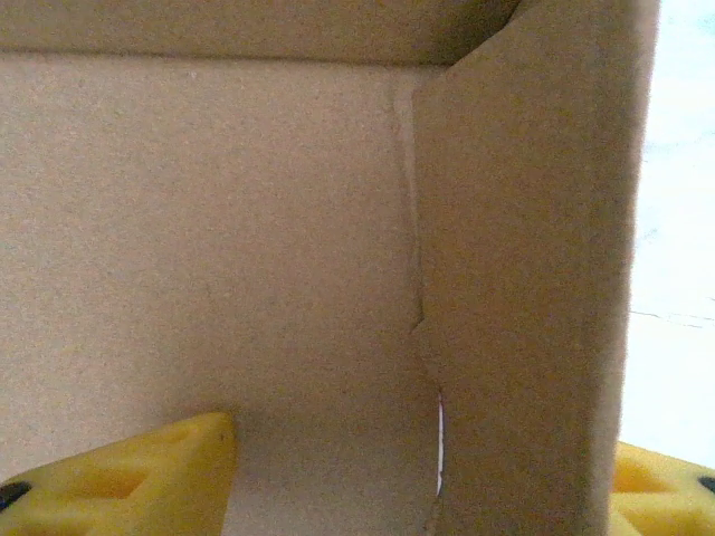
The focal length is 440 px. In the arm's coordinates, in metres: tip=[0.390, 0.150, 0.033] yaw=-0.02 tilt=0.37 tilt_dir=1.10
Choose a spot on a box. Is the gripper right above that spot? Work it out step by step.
Box: at (314, 226)
Spot straight below the gripper: (346, 400)
Gap right in the picture ≈ -0.007 m
Gap up in the picture ≈ 0.044 m
Picture right, in the arm's axes = (cos(yaw), sin(yaw)) = (cos(-0.02), sin(-0.02)) = (1.000, -0.020)
Picture up, in the arm's axes = (-sin(yaw), cos(yaw)) = (0.020, 1.000)
Move = gap right * picture right + gap up * picture up = -0.007 * (1.000, -0.020) + 0.044 * (0.020, 1.000) = (-0.006, 0.044) m
New position = tip + move = (0.390, 0.150) + (-0.006, 0.044) = (0.384, 0.194) m
Length of the move = sqrt((-0.006)^2 + 0.044^2) = 0.044 m
Lined up (within 0.02 m)? 0.044 >= 0.02, so no
